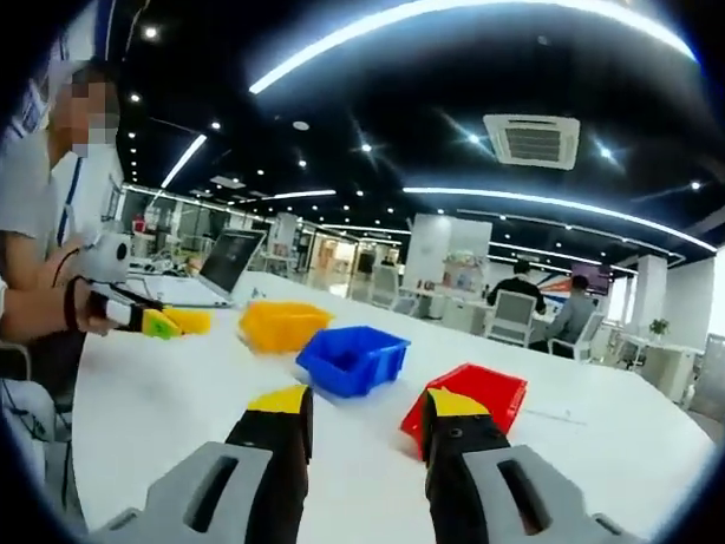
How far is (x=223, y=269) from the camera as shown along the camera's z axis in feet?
2.48

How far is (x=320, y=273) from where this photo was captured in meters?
4.71

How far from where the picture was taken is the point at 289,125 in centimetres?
297.8

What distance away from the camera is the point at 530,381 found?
47.5 cm

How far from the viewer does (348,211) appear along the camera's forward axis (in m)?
4.79

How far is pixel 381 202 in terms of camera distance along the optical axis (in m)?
4.67

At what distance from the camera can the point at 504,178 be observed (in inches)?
121.07

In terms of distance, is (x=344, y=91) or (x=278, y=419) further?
(x=344, y=91)

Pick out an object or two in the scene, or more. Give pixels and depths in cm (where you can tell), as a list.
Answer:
- red bin (474,392)
- open laptop (224,266): 76.6 cm
- person (43,223)

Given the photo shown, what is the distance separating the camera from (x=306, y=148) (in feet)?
11.67

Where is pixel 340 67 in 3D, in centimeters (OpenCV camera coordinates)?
(-22.4, -199.1, 181.5)

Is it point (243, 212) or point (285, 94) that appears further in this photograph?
point (243, 212)

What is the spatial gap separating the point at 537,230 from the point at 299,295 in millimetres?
5117

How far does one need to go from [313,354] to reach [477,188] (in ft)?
13.39

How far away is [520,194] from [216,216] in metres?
5.99

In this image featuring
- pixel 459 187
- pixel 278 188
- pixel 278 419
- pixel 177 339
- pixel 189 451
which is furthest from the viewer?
pixel 278 188

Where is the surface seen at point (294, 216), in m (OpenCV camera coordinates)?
(-1.421, -1.161, 4.993)

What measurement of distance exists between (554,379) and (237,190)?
5.81 m
